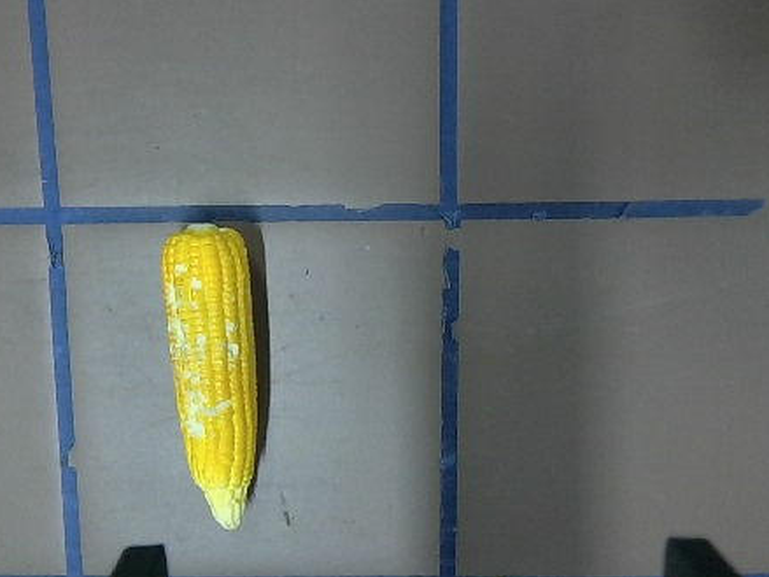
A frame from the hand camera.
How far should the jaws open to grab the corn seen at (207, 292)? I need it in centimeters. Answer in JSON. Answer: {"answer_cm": 4.4}
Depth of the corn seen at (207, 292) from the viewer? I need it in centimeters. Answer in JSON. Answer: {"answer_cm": 44.1}
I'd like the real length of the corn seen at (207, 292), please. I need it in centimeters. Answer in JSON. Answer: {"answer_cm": 18.4}
